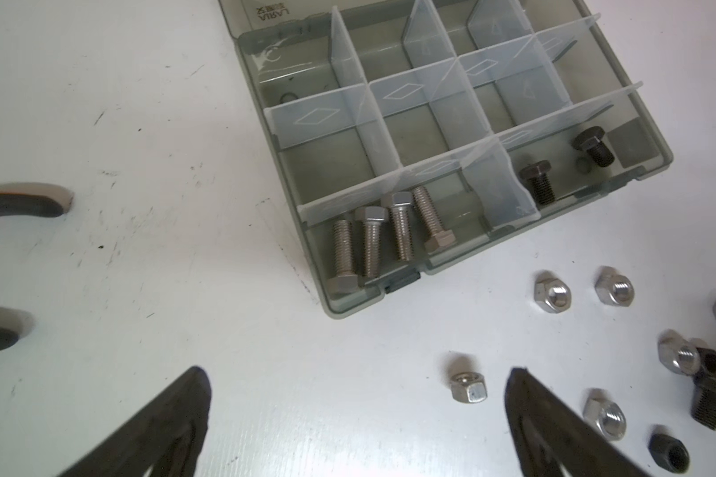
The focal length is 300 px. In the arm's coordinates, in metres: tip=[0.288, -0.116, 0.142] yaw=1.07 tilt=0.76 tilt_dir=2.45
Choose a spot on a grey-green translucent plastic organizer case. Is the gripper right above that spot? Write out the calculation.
Grey-green translucent plastic organizer case: at (351, 304)
Where the gripper would land: (327, 340)
Gap right in the image: about 0.010 m
Gap up in the image: about 0.024 m
Image right, in the arm's axes = (cos(yaw), sin(yaw)) = (cos(1.07), sin(1.07)) = (0.480, 0.877)
Image up, in the arm's axes = (-sin(yaw), cos(yaw)) = (-0.877, 0.480)
Move = gap right * image right + gap up * image up = 0.010 * (0.480, 0.877) + 0.024 * (-0.877, 0.480) = (-0.016, 0.020) m
Target = tip + move = (0.288, -0.116) + (-0.016, 0.020) = (0.272, -0.096) m
Distance to move = sqrt((-0.016)^2 + 0.020^2) = 0.026 m
Lined up (within 0.02 m)? 0.026 >= 0.02, so no
